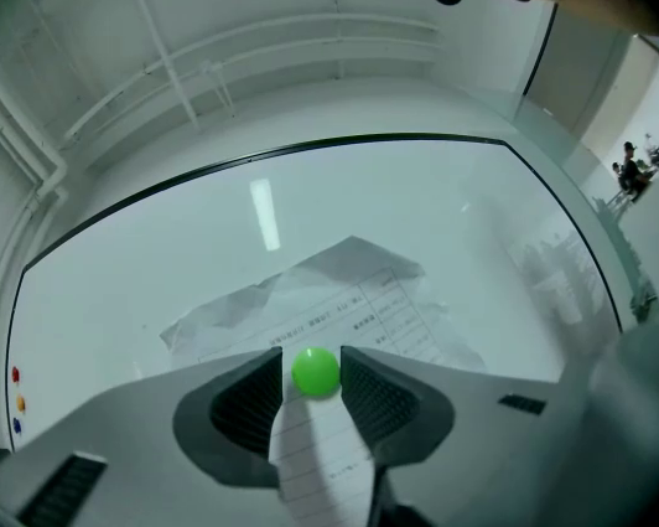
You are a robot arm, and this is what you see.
[request] Camera-to-pixel 206,303 range? Reply in plain English.
[reply] I'd say 13 cm.
[request] Tell me how far into the scene pixel 378,246 sits, measured from the camera. Reply in plain English.
[reply] It's about 16 cm away.
[request] is pixel 192,361 nearer to camera compared to pixel 352,107
Write 1 for yes and 0 for no.
[reply] 1
[request] ok so pixel 473,280 and pixel 461,179, which one is further away from the camera in this shot
Reply in plain English.
[reply] The more distant is pixel 461,179.
[request] What's the camera's distance to pixel 436,293? Reply in plain English.
[reply] It's about 14 cm away.
[request] How far are pixel 436,293 and pixel 378,246 from each other? Reply in plain English.
[reply] My estimate is 6 cm.
